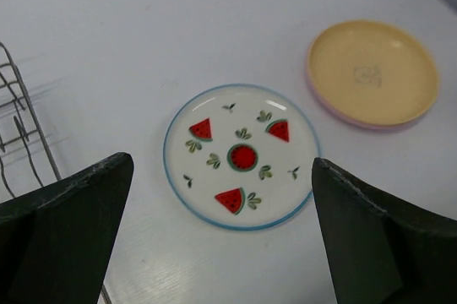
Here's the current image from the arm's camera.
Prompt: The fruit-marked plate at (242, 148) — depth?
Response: about 17.9 inches

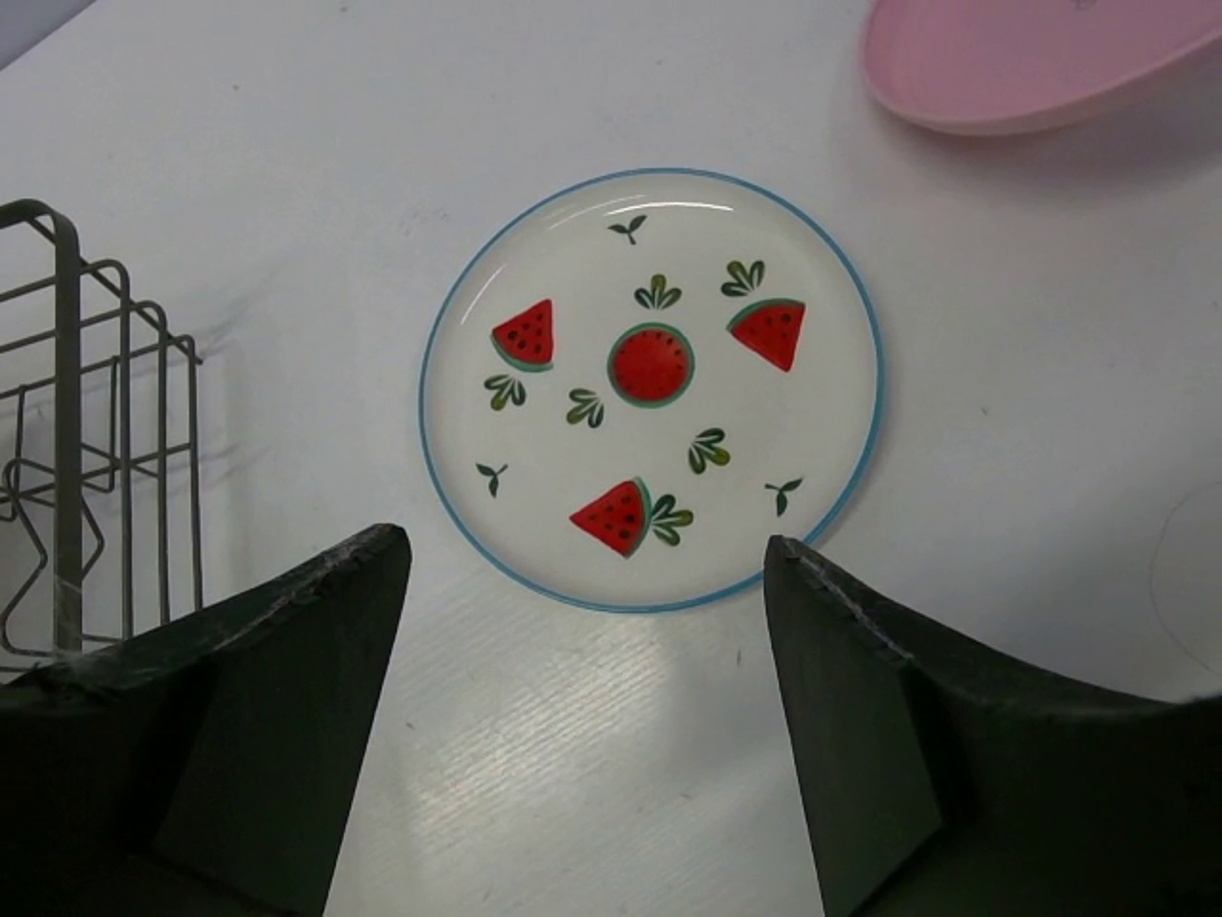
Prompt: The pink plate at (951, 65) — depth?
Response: about 13.9 inches

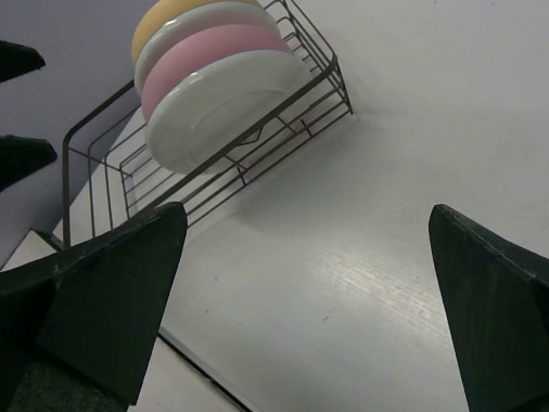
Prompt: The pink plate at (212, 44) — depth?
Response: about 17.1 inches

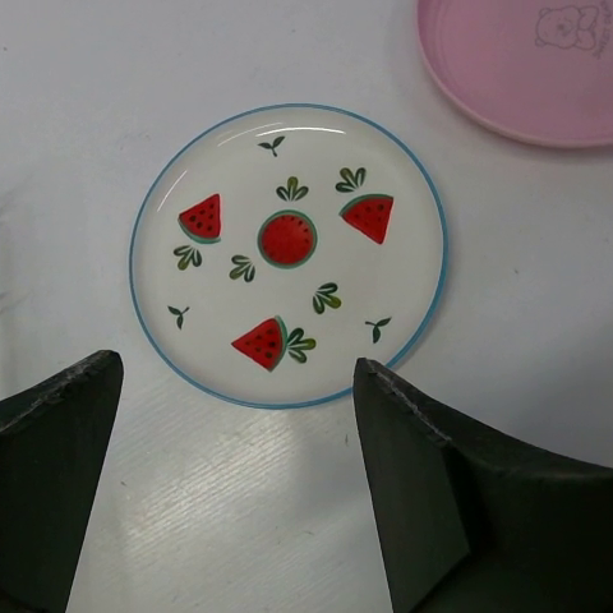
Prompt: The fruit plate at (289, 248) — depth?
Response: about 13.1 inches

